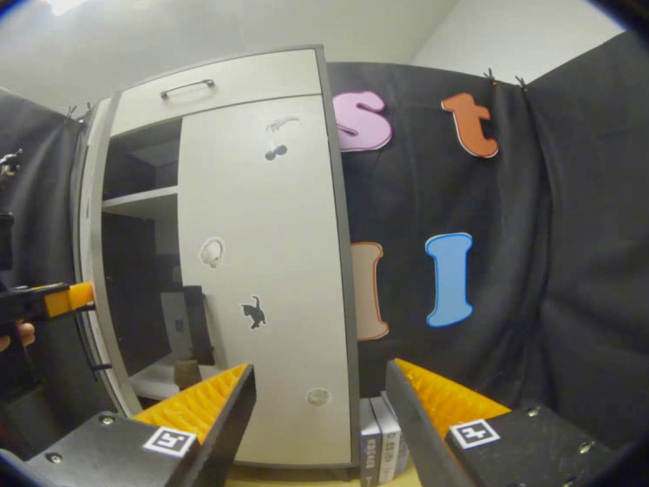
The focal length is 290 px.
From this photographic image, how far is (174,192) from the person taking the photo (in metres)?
0.447

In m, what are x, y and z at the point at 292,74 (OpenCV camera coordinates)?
(-0.057, -0.368, 0.443)

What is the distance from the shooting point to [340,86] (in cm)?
77.4

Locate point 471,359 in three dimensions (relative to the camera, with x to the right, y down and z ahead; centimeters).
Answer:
(49.5, 43.3, 76.7)

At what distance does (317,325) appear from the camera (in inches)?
16.33

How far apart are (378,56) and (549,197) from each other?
7.459 ft

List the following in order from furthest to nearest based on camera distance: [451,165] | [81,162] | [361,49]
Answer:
[361,49] → [451,165] → [81,162]

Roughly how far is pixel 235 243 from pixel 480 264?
69.5cm

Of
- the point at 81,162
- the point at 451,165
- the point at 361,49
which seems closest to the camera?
the point at 81,162

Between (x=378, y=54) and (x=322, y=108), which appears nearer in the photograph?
(x=322, y=108)

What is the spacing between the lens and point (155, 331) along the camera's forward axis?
2.114 feet

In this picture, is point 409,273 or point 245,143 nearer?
point 245,143

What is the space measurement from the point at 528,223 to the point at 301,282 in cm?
75.6

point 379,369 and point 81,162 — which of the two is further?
point 379,369

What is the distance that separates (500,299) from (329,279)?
0.651 meters

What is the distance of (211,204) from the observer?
1.393ft

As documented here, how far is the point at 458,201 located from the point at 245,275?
0.641 meters

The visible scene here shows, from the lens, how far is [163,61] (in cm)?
151.2

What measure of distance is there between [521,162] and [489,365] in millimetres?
786

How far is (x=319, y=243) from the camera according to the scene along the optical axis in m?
0.421

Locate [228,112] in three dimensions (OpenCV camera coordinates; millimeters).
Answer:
(-170, -269, 432)

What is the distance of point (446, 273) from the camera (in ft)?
2.455

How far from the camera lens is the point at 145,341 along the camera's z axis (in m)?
0.584
